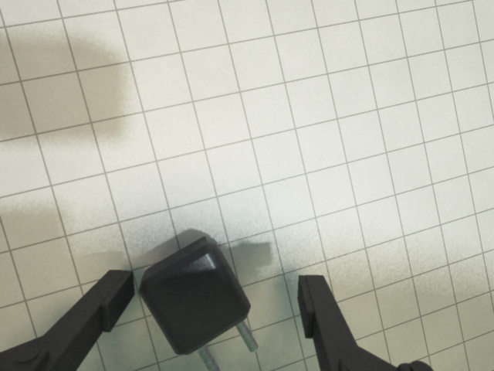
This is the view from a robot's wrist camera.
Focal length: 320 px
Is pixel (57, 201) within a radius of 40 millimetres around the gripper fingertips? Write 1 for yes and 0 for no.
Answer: 0
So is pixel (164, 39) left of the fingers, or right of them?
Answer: Left
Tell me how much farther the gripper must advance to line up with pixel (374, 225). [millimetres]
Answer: Around 46 millimetres
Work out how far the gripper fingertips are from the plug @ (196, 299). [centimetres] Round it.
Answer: Around 1 centimetre
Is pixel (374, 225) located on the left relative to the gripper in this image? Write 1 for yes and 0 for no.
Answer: 0
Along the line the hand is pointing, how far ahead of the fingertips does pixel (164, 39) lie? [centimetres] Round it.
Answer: Around 4 centimetres
